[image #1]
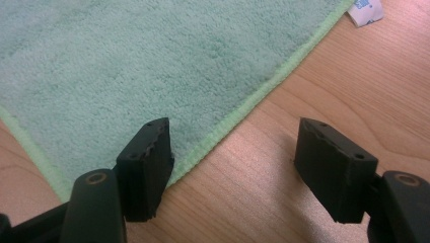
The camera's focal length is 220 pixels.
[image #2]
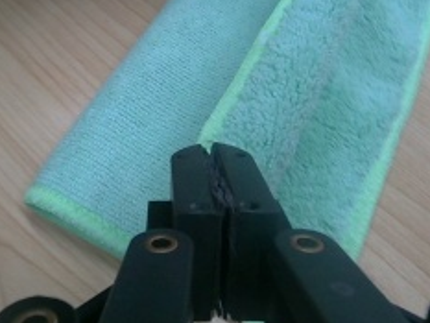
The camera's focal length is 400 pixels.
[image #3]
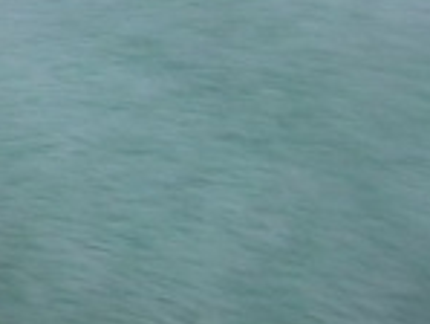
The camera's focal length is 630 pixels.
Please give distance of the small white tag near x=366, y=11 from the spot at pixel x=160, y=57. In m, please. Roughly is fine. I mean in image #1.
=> 0.14 m
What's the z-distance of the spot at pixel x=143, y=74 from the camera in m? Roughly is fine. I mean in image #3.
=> 0.15 m
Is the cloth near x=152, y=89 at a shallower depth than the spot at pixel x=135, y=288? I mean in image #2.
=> no
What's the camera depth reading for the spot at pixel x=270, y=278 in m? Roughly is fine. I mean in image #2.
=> 0.08 m
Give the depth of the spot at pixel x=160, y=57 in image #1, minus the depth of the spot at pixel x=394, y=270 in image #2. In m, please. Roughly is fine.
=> -0.04 m
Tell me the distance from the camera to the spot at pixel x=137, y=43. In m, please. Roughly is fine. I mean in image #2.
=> 0.20 m
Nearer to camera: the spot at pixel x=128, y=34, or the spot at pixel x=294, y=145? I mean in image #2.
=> the spot at pixel x=294, y=145
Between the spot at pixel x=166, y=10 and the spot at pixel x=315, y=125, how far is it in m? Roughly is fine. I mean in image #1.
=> 0.11 m
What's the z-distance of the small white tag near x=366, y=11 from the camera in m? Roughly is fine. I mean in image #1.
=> 0.15 m
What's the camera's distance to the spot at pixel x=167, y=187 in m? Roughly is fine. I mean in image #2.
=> 0.16 m
